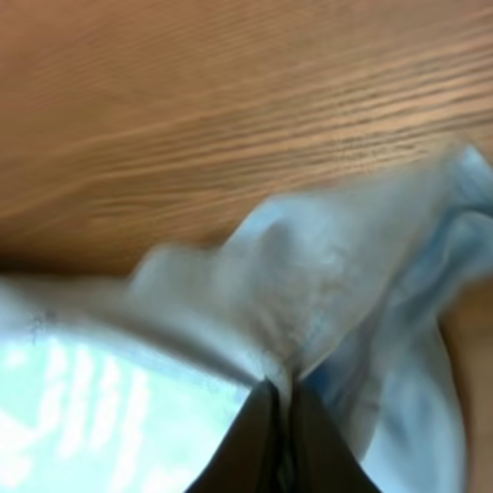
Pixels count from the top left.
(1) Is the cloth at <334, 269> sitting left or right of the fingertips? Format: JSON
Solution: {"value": "right"}
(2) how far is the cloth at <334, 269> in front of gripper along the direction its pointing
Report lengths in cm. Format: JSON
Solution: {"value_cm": 11.1}
